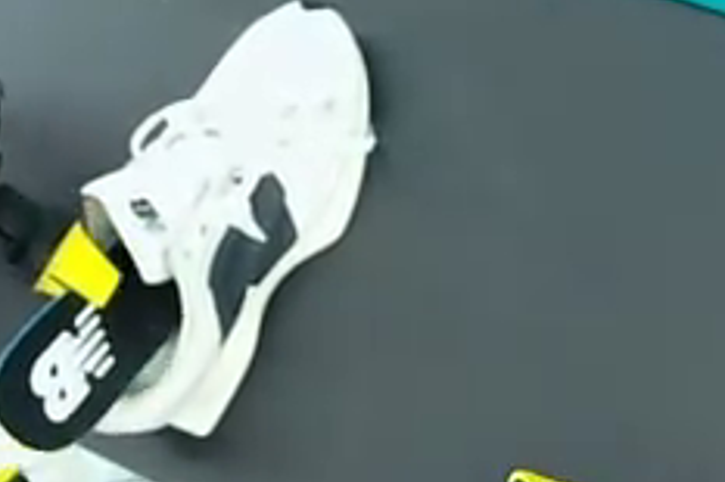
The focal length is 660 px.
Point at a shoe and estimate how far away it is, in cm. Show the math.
Position in the image: (269, 125)
Edge pixels: (125, 161), (295, 272)
Size in the image = √((295 - 125)² + (272 - 161)²) = 203 px
Physical size ≈ 11.8 cm
Depth = focal length × physical size / size in the image = 660 × 11.8 / 203 = 38.4 cm
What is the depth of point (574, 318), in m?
0.359
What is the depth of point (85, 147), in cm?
49.1
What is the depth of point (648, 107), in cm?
35.8
